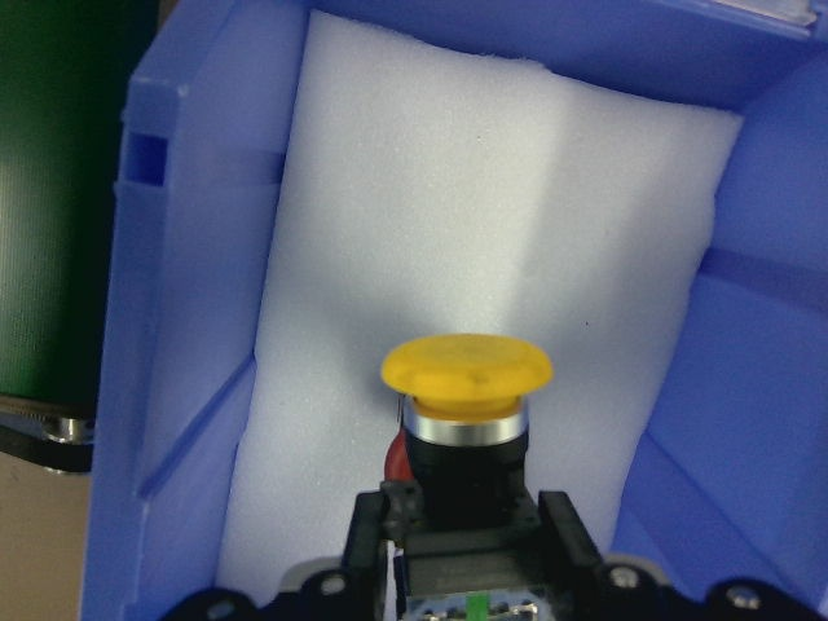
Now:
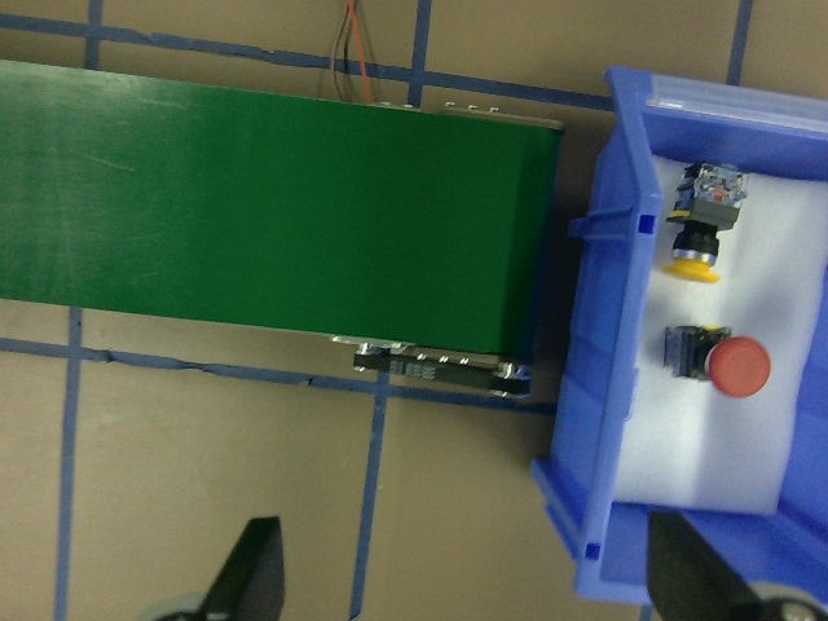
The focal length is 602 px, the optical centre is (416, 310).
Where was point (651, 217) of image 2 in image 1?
[160, 144]
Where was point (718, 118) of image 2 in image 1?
out of view
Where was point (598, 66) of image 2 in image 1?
out of view
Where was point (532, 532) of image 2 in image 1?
out of view
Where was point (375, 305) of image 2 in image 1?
out of view
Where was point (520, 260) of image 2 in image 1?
[67, 222]
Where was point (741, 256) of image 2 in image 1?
[549, 238]
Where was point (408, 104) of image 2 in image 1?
out of view
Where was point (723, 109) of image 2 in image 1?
out of view
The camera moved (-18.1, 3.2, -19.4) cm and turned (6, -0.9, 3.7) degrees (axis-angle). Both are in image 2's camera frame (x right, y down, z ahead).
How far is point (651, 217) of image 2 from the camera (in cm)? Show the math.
Match in image 1: (160, 144)
Lens distortion: small
Corrected for the turn = (160, 144) rotated by (-6, 0.9, -3.7) degrees = (169, 227)
Parallax in x = 169 - 651 = -482 px
Pixels from centre = 169 - 416 = -247 px
Depth = (focal length * move right - pixels from centre * move ahead) / parallax = (602 * (-18.1) - (-247) * (-19.4)) / (-482) = (-10896.2 - 4791.8) / (-482) = -15688 / (-482) = 32.5 cm
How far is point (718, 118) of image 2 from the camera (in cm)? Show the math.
Match in image 1: out of view, so can't triangulate
Depth by eye ~ 39.1 cm
